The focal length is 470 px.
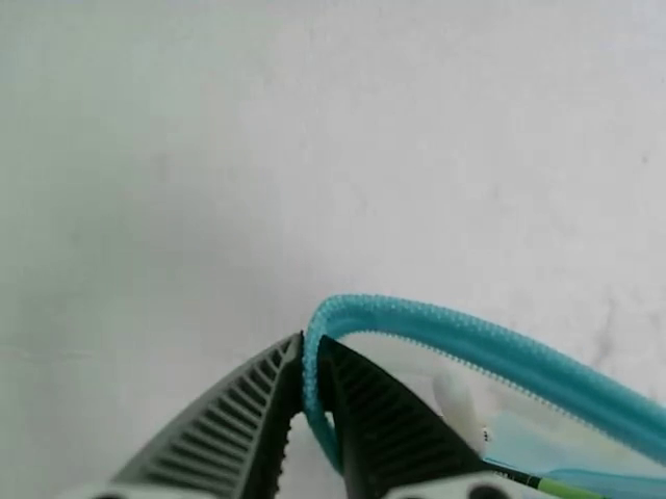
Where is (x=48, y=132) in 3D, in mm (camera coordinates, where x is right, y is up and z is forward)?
(-194, 82, 321)

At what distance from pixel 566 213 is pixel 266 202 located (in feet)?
0.609

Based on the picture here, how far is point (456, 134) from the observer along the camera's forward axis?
299 mm

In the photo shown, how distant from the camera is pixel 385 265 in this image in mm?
292

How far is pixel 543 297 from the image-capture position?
0.282 metres

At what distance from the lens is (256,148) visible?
0.308 metres

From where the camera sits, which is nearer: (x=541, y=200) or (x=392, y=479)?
(x=392, y=479)

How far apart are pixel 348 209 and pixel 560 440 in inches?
6.70

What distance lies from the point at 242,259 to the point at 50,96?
179 mm

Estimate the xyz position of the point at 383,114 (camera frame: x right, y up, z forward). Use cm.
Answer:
(3.3, 8.9, 30.4)

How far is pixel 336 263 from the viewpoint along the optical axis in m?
0.294

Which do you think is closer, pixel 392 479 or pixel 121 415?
pixel 392 479

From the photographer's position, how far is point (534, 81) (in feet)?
0.984

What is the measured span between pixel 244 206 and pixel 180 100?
8.6 cm

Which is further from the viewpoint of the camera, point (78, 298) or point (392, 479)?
point (78, 298)

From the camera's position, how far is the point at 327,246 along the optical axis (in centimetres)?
29.6

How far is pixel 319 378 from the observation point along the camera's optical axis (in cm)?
11.7

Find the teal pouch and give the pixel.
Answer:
(479,348)
